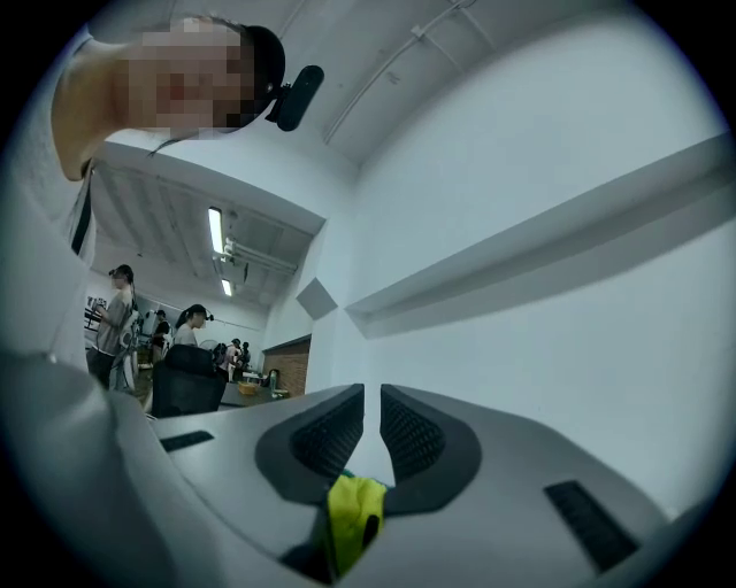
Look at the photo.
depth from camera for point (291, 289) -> 9.4 feet.
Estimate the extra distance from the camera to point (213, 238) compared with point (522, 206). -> 6.4 feet.
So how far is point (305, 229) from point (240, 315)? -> 18.9 feet.
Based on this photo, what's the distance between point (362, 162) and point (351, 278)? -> 5.2 feet.
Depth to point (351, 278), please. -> 3.2 feet.
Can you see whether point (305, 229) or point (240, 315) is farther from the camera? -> Point (240, 315).
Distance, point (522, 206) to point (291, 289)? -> 10.1 feet.
